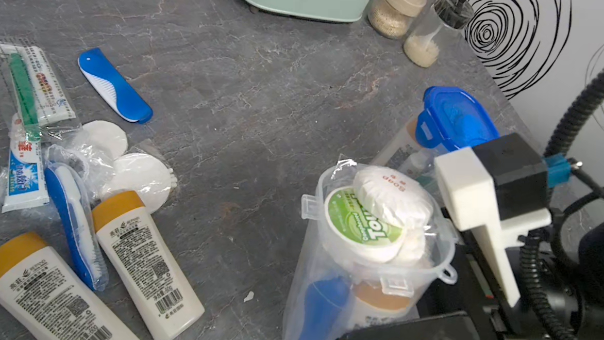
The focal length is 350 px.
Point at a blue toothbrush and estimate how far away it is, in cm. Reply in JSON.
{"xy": [119, 95], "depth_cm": 35.8}
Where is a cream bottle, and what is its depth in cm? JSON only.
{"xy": [27, 277], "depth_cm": 24.2}
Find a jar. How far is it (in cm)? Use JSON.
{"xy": [398, 2], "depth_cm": 58.6}
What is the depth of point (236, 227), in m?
0.345
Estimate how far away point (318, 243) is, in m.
0.186
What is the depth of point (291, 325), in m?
0.228
